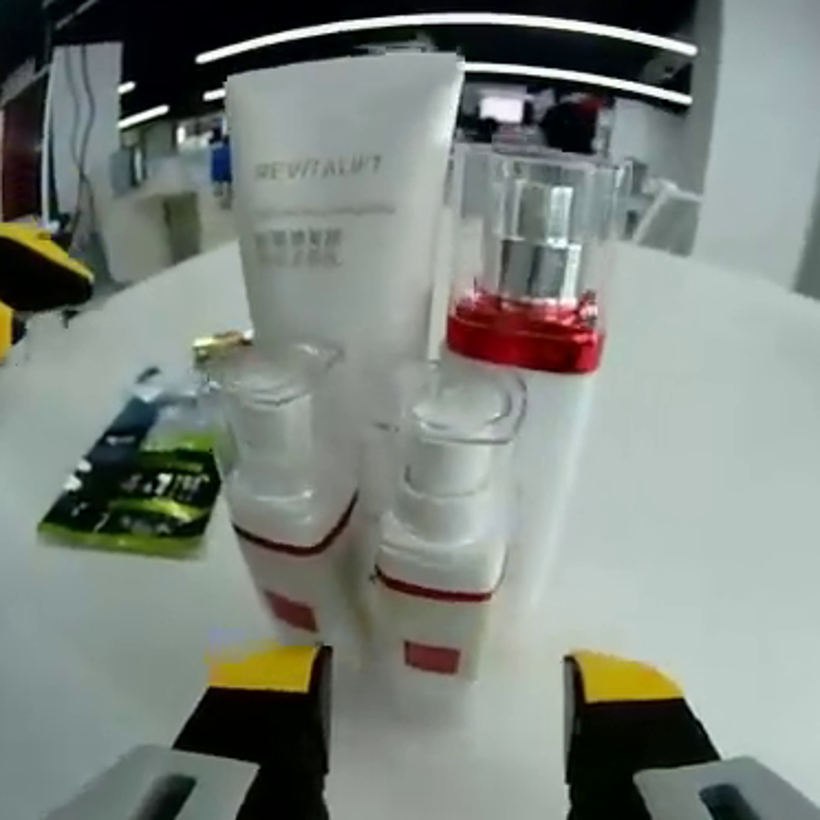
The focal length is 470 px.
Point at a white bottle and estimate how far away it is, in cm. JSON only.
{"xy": [444, 543], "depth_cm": 9.1}
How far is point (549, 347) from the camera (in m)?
0.098
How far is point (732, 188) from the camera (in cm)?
205.8
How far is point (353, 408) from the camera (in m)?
0.108
